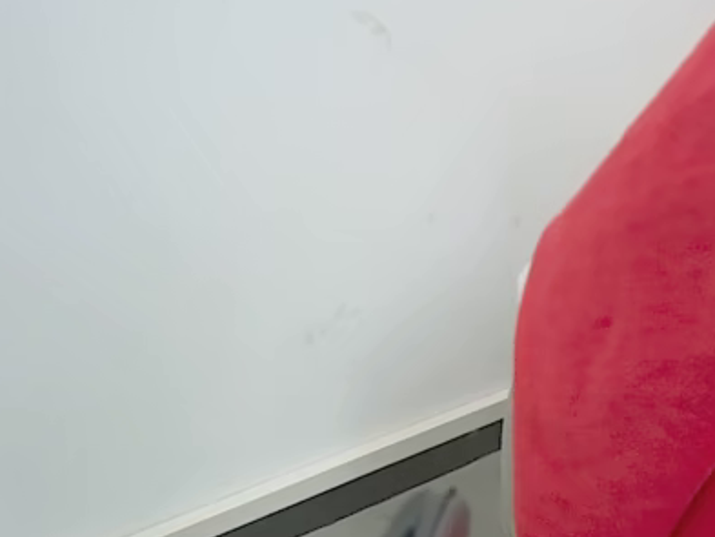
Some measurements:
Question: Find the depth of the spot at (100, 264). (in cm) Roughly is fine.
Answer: Around 69 cm

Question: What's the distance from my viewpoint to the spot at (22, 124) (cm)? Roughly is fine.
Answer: Around 64 cm

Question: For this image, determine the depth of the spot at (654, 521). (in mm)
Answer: Around 185 mm

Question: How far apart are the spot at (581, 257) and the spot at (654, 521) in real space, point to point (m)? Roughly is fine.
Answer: Around 0.06 m

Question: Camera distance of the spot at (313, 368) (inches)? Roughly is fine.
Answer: Around 32 in

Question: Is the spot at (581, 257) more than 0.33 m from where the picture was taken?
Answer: No

